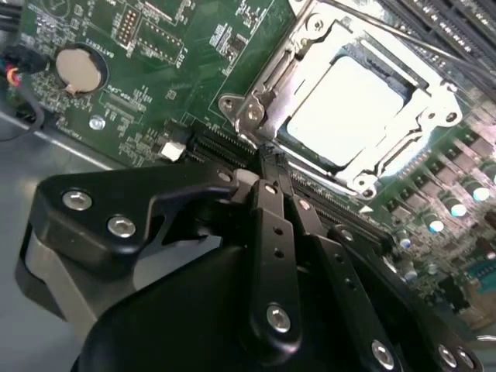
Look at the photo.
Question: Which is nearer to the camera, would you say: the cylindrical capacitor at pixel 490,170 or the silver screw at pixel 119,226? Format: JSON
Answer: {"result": "silver screw"}

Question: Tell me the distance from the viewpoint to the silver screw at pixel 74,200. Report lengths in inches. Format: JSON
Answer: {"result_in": 2.8}

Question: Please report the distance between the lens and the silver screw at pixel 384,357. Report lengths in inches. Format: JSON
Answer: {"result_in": 2.5}

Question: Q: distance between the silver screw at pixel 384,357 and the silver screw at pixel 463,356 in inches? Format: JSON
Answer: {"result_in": 1.3}

